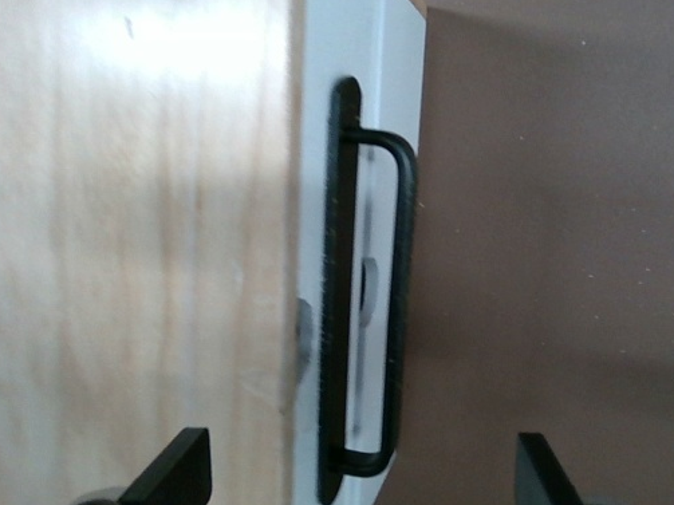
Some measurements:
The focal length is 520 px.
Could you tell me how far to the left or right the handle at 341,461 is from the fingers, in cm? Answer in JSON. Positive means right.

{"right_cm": -1.6}

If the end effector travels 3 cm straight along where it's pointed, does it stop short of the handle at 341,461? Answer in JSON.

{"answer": true}

